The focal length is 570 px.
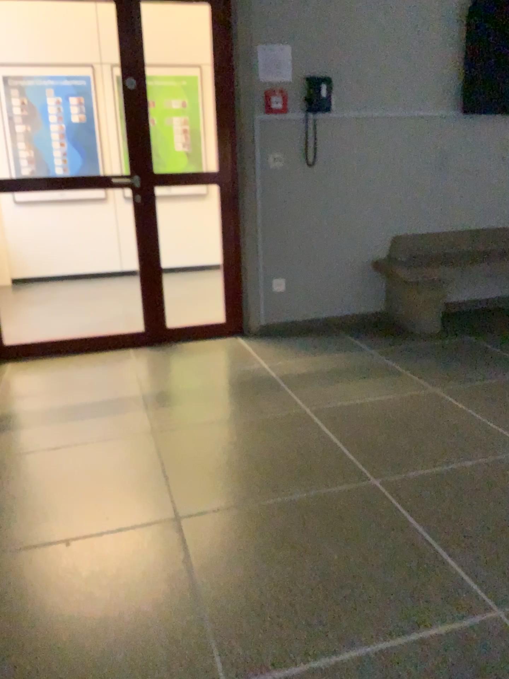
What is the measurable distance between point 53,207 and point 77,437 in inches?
64.8

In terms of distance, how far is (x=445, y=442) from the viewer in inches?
91.3

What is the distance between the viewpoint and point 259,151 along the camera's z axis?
367 centimetres

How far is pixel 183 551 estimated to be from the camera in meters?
1.71

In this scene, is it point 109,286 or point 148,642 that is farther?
point 109,286

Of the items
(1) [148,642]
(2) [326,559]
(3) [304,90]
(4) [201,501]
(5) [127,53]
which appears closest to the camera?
(1) [148,642]

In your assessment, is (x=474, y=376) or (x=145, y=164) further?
(x=145, y=164)

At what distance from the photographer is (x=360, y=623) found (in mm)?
1426

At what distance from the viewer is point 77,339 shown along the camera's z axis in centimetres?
363

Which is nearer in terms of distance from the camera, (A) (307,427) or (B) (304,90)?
(A) (307,427)

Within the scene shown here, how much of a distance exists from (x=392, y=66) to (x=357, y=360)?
6.50ft

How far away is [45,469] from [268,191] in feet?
7.58

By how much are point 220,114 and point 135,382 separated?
1786mm

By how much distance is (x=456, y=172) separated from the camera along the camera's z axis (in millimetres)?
4090

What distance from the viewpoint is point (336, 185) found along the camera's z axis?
3.87 metres

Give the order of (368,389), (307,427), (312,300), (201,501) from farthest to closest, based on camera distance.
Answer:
(312,300)
(368,389)
(307,427)
(201,501)

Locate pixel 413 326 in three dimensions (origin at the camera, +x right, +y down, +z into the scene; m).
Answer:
(1.07, -0.04, 3.80)

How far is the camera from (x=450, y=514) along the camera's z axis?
1.86 meters

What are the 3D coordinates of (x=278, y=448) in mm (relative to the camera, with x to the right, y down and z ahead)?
(102, 472, 2318)

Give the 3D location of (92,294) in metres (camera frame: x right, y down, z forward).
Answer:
(-1.05, -0.25, 3.73)

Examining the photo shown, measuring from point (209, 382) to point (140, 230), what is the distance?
119 centimetres

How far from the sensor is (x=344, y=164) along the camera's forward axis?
384 centimetres

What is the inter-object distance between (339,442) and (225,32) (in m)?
2.61
